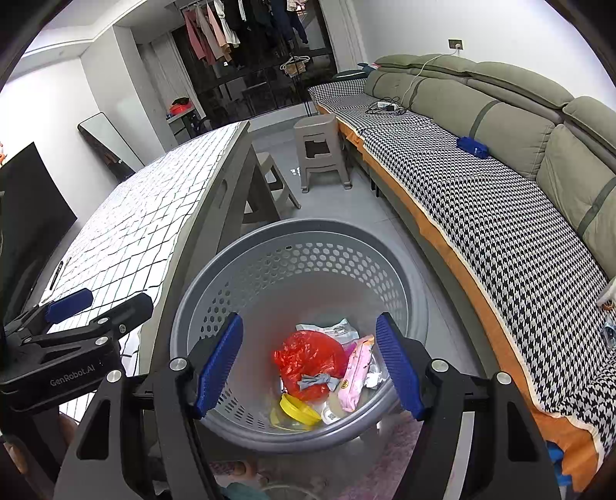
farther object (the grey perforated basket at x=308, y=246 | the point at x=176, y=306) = the grey perforated basket at x=308, y=246
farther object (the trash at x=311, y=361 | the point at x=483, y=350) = the point at x=483, y=350
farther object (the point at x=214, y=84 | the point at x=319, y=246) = the point at x=214, y=84
